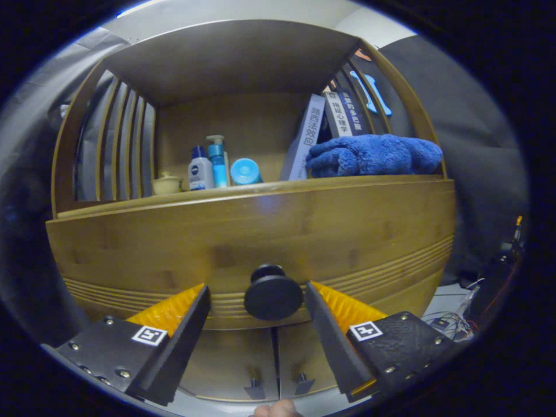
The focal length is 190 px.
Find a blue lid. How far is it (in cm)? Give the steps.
Pixel: (245, 172)
Opposite edges: (231, 173), (259, 169)
Size in pixels = √((259 − 231)² + (173 − 169)²) = 28 px
Actual size ≈ 3.0 cm
Depth = focal length × actual size ÷ size in pixels = 190 × 3.0 ÷ 28 = 20.4 cm
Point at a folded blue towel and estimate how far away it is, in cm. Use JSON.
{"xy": [373, 154], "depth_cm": 15.9}
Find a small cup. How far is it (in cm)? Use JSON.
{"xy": [167, 184], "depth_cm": 39.4}
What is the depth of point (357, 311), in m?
0.088
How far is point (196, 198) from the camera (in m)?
0.131
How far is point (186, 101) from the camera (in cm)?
46.3
